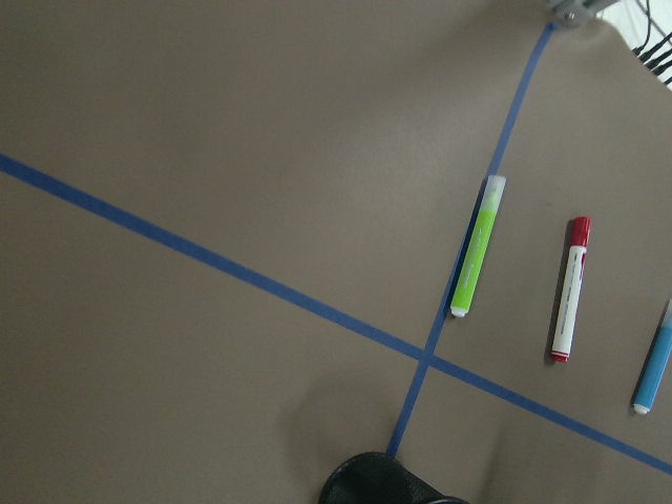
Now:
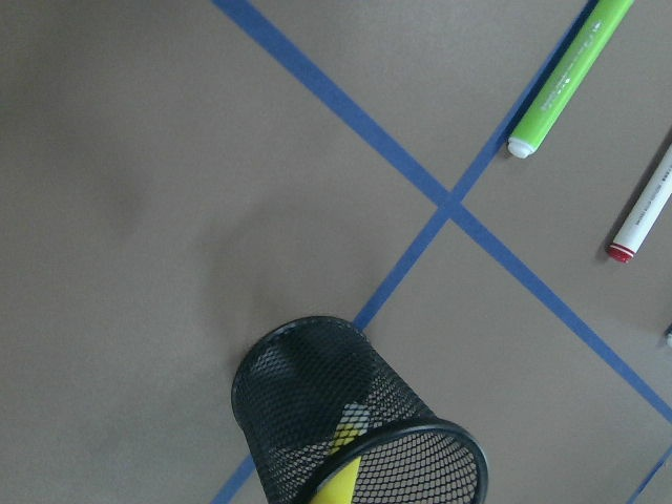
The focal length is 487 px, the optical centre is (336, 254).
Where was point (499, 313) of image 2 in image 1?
[487, 421]
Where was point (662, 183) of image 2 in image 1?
[567, 302]
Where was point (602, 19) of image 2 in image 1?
[481, 227]
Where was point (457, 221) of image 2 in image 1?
[434, 366]
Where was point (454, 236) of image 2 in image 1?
[436, 376]
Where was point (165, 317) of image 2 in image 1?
[267, 477]
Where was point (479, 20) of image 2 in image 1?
[408, 250]
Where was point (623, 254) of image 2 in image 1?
[561, 357]
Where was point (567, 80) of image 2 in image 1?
[473, 266]
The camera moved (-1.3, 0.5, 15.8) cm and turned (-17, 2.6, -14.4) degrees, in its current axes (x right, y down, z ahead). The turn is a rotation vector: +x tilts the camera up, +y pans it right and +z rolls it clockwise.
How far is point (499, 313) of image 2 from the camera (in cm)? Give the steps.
In image 1: (487, 421)
Lens distortion: small
Corrected for the turn = (487, 421) rotated by (17, -2.6, 14.4) degrees = (429, 298)
Disparity in x = 429 - 499 = -70 px
Pixels from centre = 429 - 336 = 93 px
Depth = (focal length * move right - pixels from centre * move ahead) / disparity = (487 * (-1.3) - 93 * 15.8) / (-70) = (-633.1 - 1469.4) / (-70) = -2102.5 / (-70) = 30.0 cm
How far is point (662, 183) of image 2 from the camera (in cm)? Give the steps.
In image 1: (567, 302)
Lens distortion: small
Corrected for the turn = (567, 302) rotated by (17, -2.6, 14.4) degrees = (539, 211)
Disparity in x = 539 - 662 = -123 px
Pixels from centre = 539 - 336 = 203 px
Depth = (focal length * move right - pixels from centre * move ahead) / disparity = (487 * (-1.3) - 203 * 15.8) / (-123) = (-633.1 - 3207.4) / (-123) = -3840.5 / (-123) = 31.2 cm
